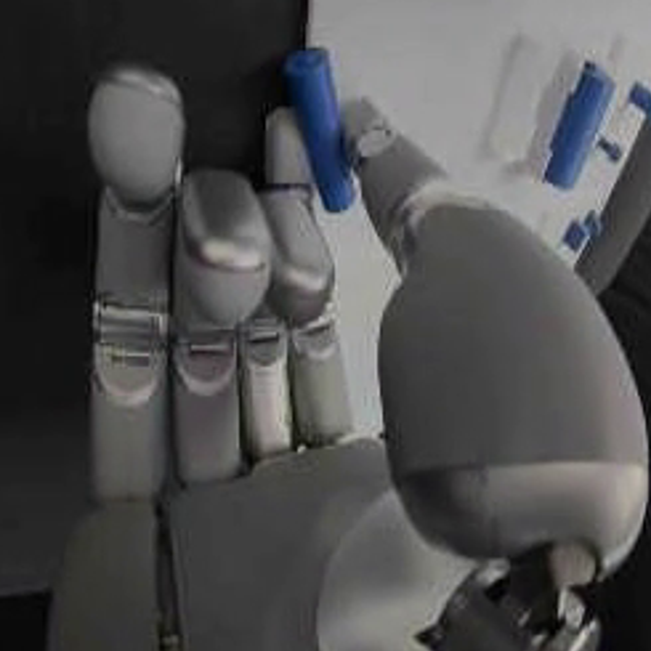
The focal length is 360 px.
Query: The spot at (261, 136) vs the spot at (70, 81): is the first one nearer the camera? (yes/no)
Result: no
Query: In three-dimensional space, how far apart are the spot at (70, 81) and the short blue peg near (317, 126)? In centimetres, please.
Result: It comes to 8.4 cm.
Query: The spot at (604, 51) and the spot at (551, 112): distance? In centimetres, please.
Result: About 6.0 cm apart.
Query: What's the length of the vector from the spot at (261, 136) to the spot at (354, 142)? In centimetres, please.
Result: Around 3.5 cm, point to point.
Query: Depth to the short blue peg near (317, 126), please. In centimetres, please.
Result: The depth is 11.6 cm.
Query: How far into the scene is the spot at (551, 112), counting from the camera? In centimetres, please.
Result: Roughly 17.3 cm.
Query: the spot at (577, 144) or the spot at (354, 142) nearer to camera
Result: Looks like the spot at (354, 142).
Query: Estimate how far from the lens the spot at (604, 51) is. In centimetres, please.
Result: The depth is 15.7 cm.
